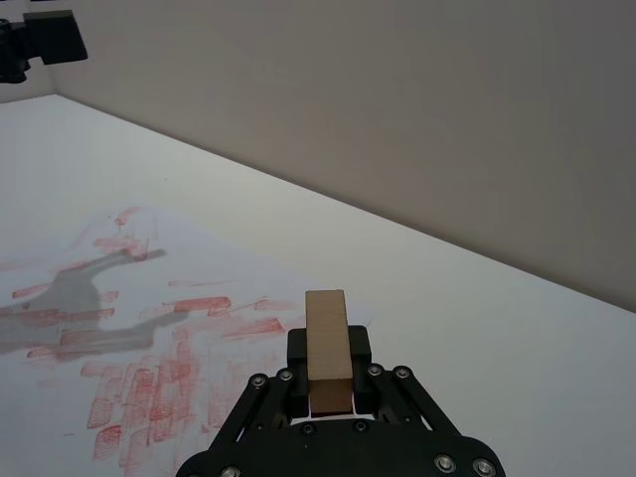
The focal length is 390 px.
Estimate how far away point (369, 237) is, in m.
0.386
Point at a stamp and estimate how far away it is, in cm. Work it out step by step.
Location: (327, 343)
Endpoints: (306, 354), (350, 351)
Span in pixels = √((350 - 306)² + (354 - 351)²) = 44 px
Actual span ≈ 1.7 cm
Distance from the camera = focal length × actual span / span in pixels = 390 × 1.7 / 44 = 15.1 cm
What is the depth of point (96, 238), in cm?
36.9
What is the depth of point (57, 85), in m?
0.722
